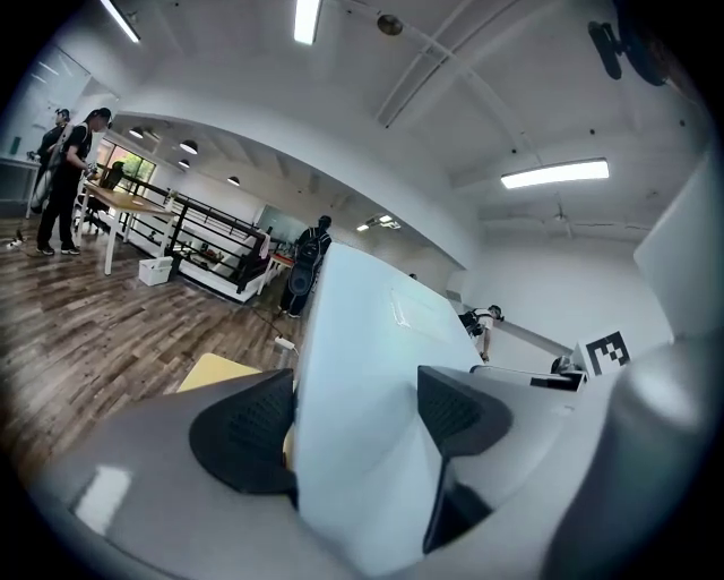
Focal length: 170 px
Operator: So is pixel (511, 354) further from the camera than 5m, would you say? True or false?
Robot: false
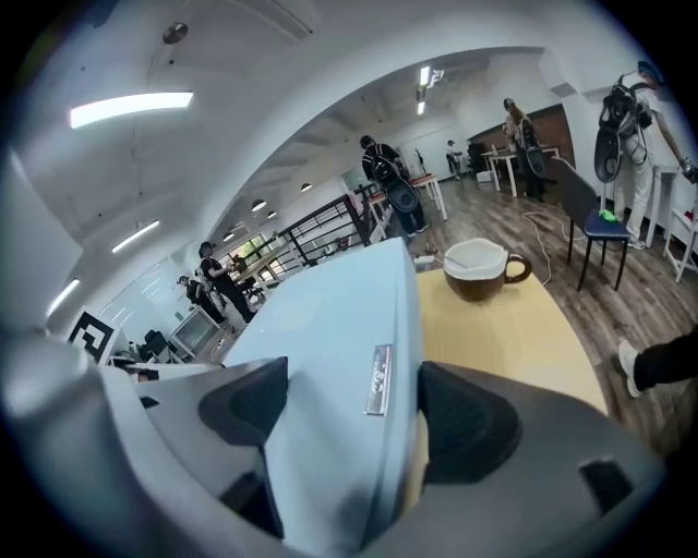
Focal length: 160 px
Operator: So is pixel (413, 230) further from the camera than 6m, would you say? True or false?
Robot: false
